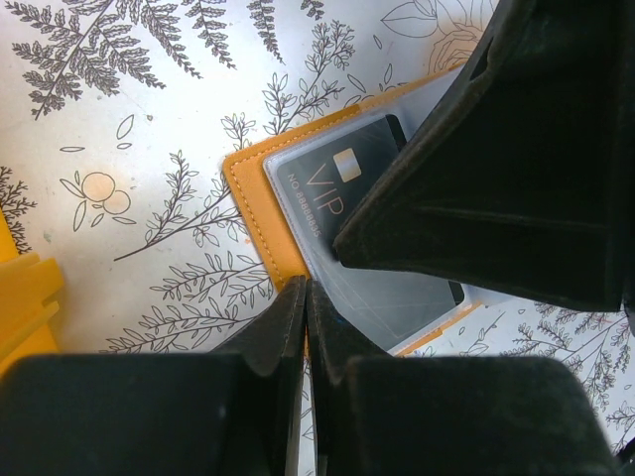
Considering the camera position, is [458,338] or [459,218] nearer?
[459,218]

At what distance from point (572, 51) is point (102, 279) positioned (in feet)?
0.468

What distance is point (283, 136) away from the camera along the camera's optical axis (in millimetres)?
145

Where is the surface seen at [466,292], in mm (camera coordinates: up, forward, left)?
(-22, 166, -67)

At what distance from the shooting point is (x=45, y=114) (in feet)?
0.401

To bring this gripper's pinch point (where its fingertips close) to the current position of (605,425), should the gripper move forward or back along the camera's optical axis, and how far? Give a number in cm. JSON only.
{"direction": "forward", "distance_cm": 7.1}

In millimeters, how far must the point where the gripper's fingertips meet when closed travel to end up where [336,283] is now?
12

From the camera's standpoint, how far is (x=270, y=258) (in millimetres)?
147

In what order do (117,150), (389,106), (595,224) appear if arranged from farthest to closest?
(389,106)
(117,150)
(595,224)

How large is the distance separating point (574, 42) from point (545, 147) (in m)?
0.023

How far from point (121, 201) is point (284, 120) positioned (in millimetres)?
65

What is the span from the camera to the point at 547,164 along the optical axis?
8.7cm

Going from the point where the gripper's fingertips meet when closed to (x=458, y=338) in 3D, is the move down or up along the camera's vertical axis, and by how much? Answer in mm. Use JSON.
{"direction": "down", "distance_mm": 28}

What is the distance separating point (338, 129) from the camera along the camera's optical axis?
145 millimetres

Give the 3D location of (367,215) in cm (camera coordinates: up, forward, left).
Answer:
(0.8, 12.2, -1.8)

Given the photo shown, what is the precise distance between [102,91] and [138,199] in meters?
0.037

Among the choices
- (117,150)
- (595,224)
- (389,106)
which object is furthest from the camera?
(389,106)

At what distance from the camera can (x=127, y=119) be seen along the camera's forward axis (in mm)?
130

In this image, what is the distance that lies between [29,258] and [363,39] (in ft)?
0.457

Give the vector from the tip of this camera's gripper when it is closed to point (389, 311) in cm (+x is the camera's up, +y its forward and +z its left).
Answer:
(-1.0, 0.8, -3.4)

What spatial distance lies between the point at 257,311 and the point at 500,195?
0.095 metres

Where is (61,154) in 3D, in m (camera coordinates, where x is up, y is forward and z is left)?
(0.028, 0.125, 0.081)

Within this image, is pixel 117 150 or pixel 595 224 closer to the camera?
pixel 595 224

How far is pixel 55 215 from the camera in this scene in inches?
4.96

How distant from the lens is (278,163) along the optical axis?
0.139 m

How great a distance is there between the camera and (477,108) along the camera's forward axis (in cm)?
8.6

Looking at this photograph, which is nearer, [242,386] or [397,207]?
[242,386]
